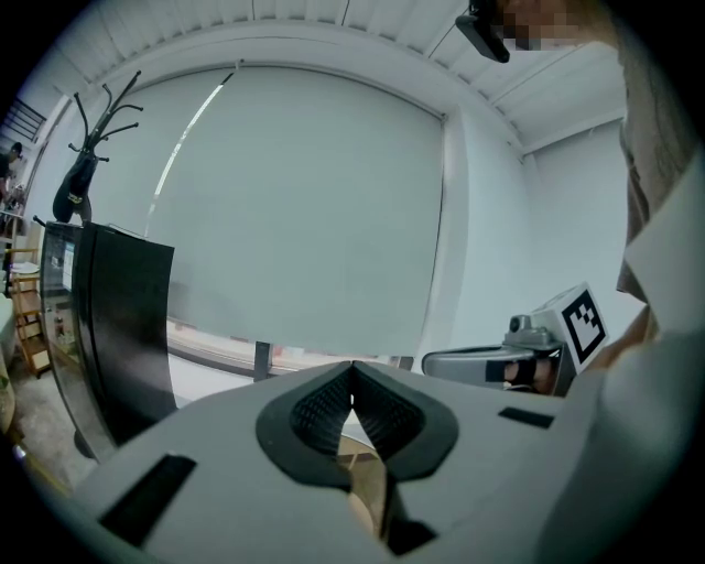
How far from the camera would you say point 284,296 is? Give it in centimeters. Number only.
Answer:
76.8
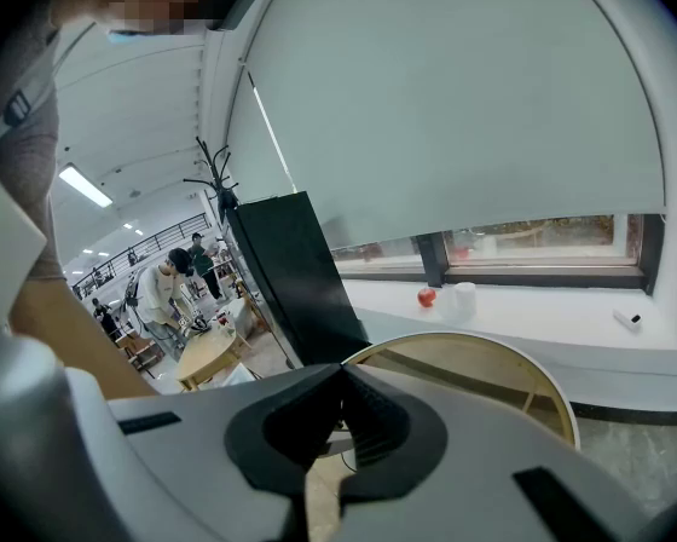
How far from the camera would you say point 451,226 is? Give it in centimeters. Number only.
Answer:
60.7
